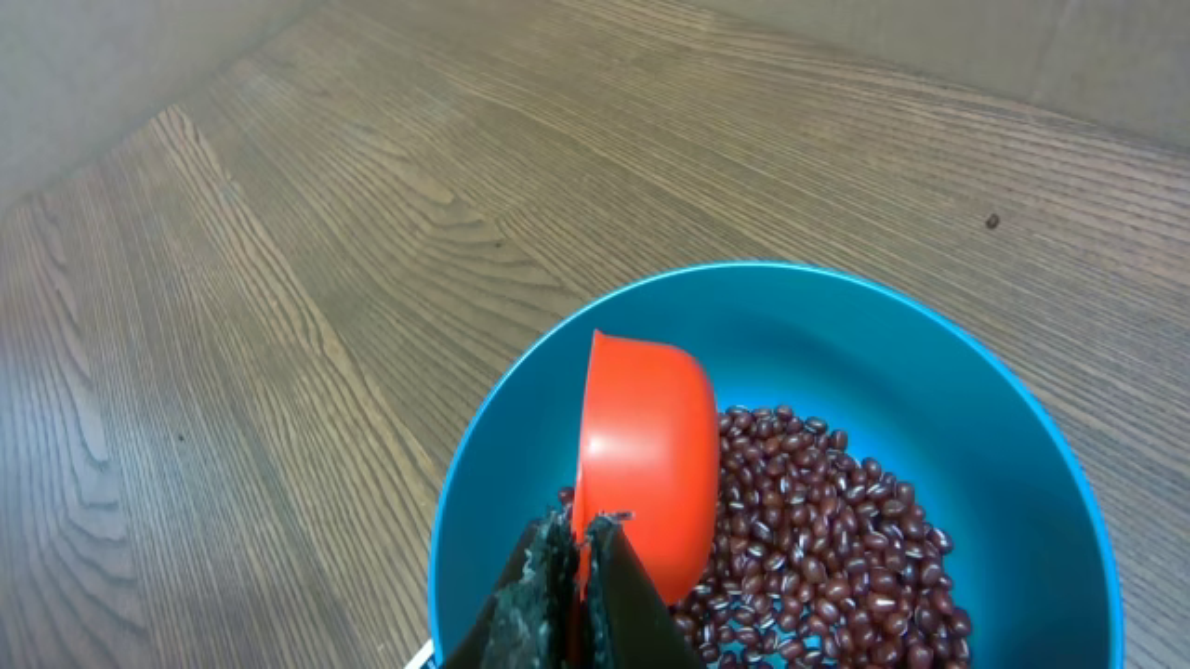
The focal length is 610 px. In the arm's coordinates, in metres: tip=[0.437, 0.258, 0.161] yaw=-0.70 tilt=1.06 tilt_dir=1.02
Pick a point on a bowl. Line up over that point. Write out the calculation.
Bowl: at (811, 341)
Going straight down, the gripper lands at: (701, 668)
Offset right in the image ≈ 0.054 m
Offset up in the image ≈ 0.090 m
Image right, in the arm's axes = (cos(yaw), sin(yaw)) = (cos(-0.70), sin(-0.70)) = (0.765, -0.644)
Image up, in the arm's axes = (-sin(yaw), cos(yaw)) = (0.644, 0.765)
Move = offset right × image right + offset up × image up = 0.054 × (0.765, -0.644) + 0.090 × (0.644, 0.765) = (0.099, 0.034) m
New position = tip + move = (0.437, 0.258) + (0.099, 0.034) = (0.536, 0.292) m
Length of the move = √(0.099² + 0.034²) = 0.105 m
Lined up before moving (within 0.02 m)? 0.105 ≥ 0.02, so no
